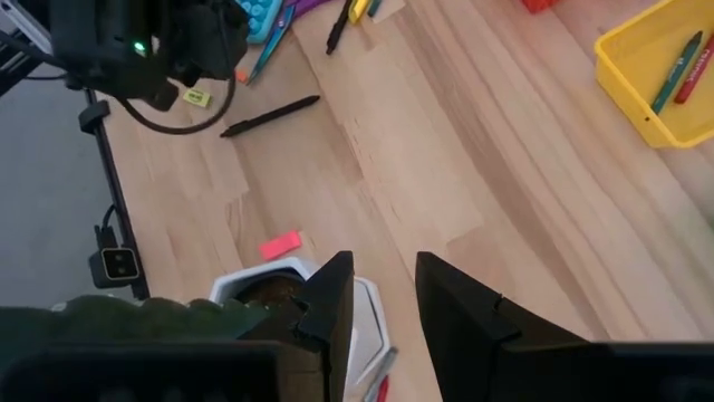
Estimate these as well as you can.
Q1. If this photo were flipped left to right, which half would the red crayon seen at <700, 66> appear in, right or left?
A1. Left

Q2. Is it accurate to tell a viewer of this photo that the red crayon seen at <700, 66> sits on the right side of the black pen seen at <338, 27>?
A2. Yes

